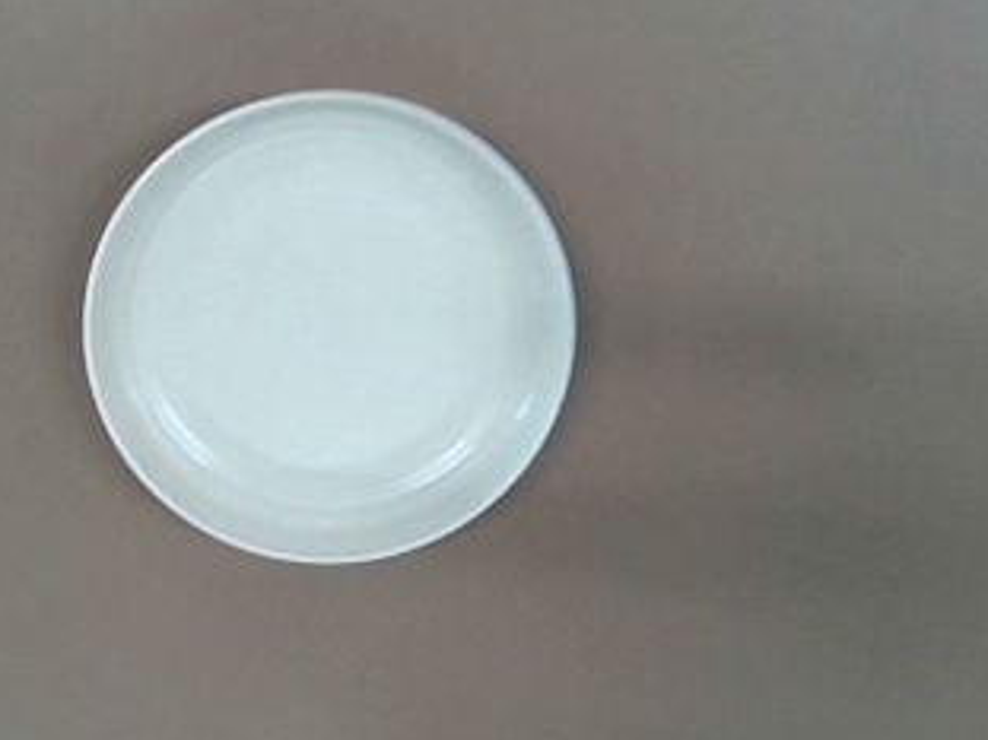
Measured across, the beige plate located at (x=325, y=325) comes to twenty centimetres.
